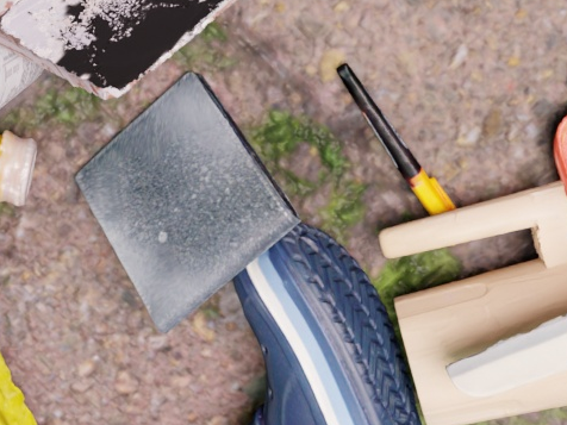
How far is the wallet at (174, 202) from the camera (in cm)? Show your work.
Edge pixels: (126, 125), (233, 278)
Real span ≈ 10.3 cm
Span in the image = sqrt((233 - 126)^2 + (278 - 125)^2) = 187 px
Focal length ≈ 1090 px
Distance = focal length * real span / span in the image = 1090 * 10.3 / 187 = 60.0 cm
